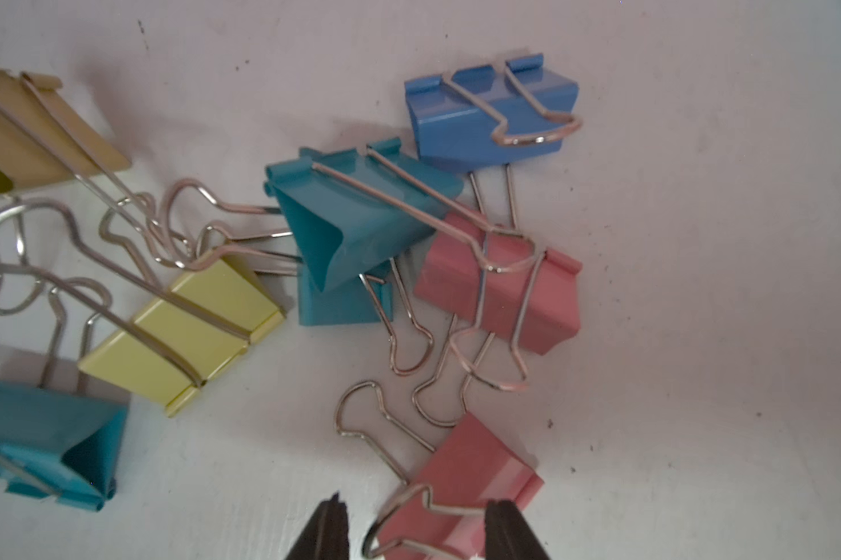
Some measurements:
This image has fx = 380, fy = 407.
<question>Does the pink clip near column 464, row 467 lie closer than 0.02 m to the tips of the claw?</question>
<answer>No.</answer>
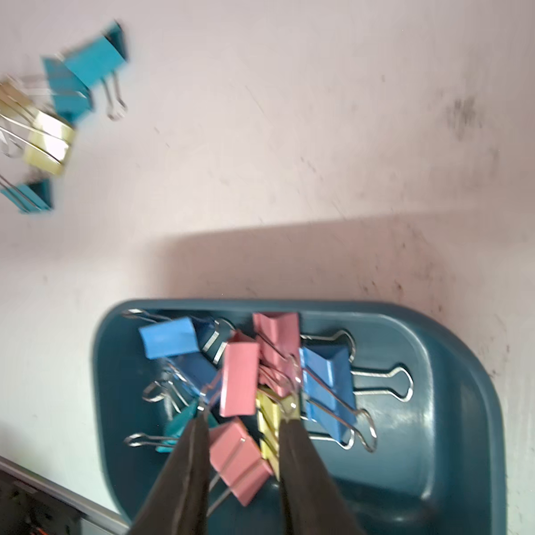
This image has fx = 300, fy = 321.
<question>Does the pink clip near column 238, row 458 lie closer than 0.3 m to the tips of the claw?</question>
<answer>Yes.</answer>
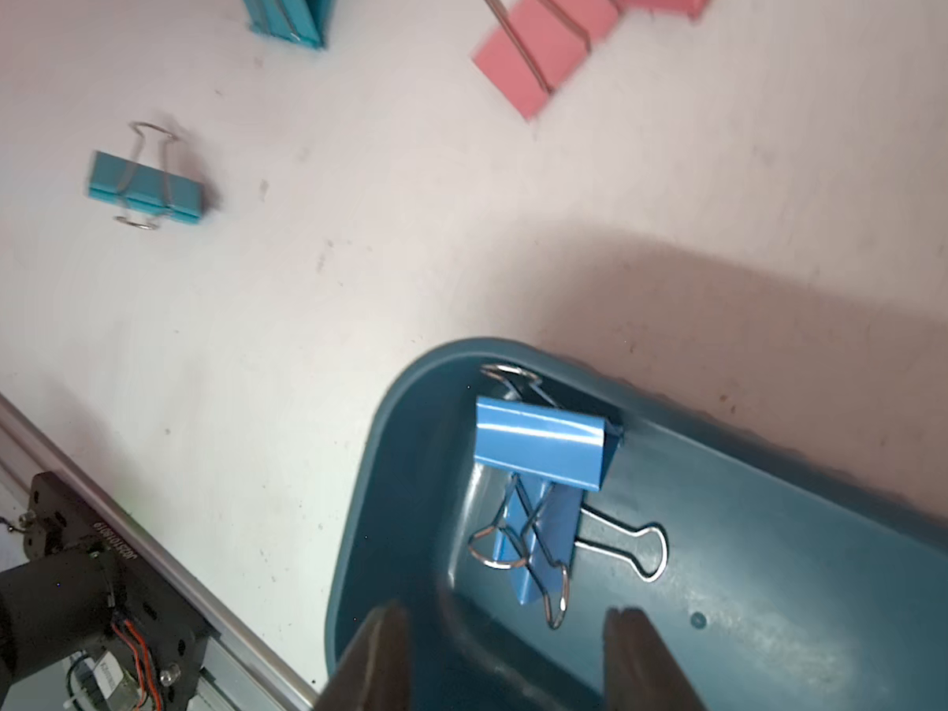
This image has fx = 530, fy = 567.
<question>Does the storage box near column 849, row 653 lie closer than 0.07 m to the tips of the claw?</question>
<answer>No.</answer>
